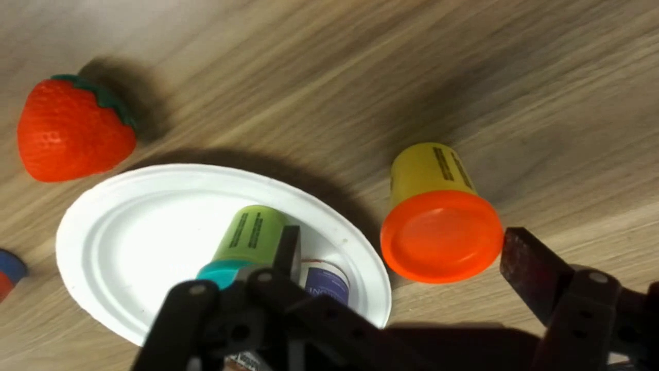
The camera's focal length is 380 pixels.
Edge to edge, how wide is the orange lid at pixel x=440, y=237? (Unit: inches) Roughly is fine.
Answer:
2
